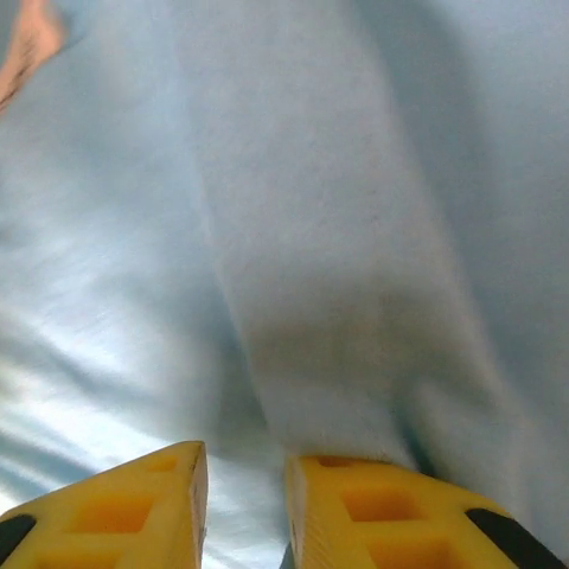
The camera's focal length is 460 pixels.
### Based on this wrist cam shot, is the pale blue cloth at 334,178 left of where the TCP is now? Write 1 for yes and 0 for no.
0

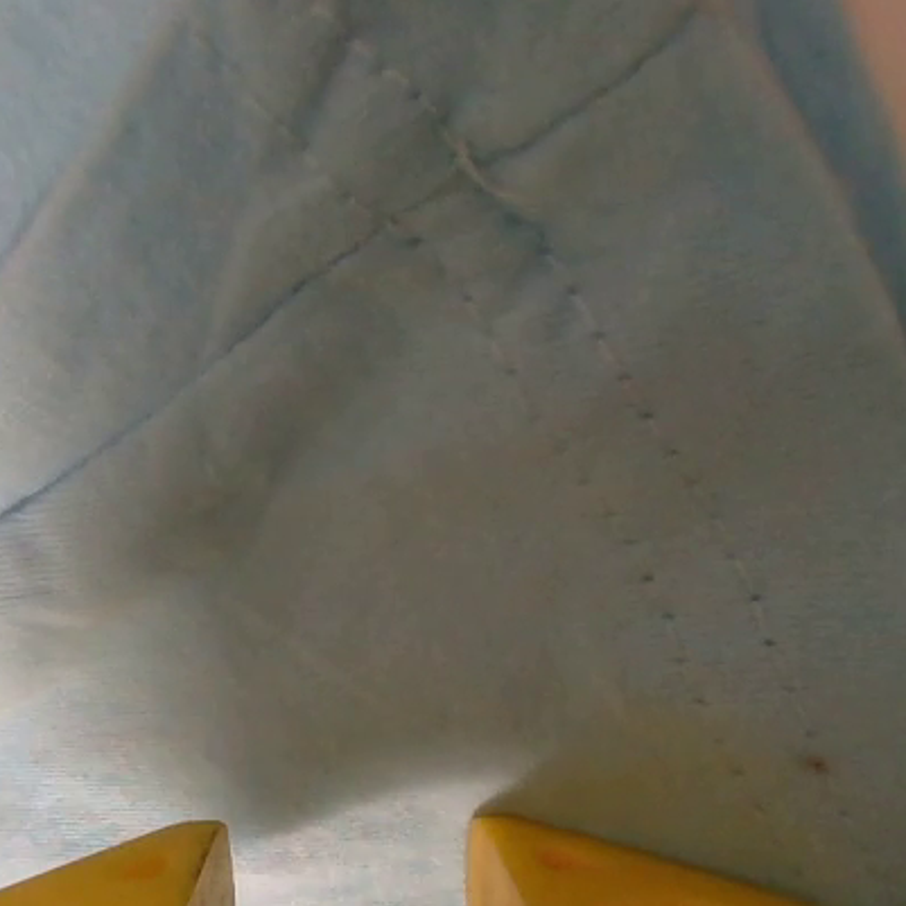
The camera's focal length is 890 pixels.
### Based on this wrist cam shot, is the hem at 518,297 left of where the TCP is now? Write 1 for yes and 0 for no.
0

